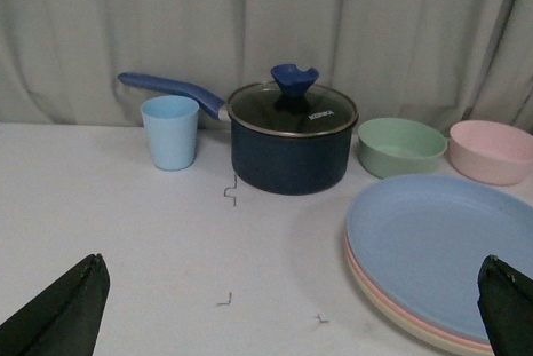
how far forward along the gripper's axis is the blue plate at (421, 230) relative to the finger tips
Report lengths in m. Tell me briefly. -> About 0.317 m along the axis.
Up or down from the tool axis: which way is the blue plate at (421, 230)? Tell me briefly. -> It's down.
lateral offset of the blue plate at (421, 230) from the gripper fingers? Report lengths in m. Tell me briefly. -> 0.188 m right.
